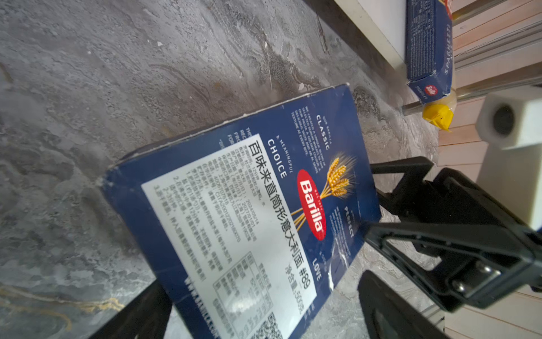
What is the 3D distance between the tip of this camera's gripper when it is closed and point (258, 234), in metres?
0.024

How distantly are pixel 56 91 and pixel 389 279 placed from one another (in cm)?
51.1

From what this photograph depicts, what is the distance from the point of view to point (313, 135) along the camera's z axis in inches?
5.65

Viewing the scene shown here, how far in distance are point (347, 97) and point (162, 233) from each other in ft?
0.586

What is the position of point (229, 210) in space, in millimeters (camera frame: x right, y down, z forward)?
(-19, 17, 99)

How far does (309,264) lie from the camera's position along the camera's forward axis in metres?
0.131

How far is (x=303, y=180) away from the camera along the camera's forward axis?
0.435 ft

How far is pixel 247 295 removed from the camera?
102mm

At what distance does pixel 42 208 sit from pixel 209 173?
0.105m

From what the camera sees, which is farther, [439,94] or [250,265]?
[439,94]

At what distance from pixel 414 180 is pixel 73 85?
0.969 feet

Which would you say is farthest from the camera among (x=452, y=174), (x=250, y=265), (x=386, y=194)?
(x=386, y=194)

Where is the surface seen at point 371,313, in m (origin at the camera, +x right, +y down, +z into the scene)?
(0.047, 0.058, 0.085)

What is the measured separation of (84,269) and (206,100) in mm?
142

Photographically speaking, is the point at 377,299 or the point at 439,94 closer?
the point at 377,299

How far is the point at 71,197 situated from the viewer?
0.385 ft

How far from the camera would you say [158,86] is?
0.147m

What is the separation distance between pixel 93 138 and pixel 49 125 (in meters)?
0.020

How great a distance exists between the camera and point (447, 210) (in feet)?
0.551

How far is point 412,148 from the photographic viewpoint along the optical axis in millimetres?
469

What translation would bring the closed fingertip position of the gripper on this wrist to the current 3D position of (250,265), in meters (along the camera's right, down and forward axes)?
(-0.008, -0.004, 0.010)

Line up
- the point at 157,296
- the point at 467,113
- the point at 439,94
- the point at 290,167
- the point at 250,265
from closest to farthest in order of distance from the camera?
the point at 157,296
the point at 250,265
the point at 290,167
the point at 439,94
the point at 467,113

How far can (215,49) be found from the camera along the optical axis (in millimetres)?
175

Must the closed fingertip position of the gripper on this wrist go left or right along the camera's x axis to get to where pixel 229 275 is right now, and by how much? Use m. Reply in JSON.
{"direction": "left", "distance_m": 0.017}

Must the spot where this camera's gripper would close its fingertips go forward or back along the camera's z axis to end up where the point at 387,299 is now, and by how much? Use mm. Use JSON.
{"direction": "back", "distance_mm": 20}

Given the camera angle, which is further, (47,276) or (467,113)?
(467,113)

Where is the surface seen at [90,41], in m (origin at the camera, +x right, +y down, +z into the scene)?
(-0.116, -0.083, 0.125)
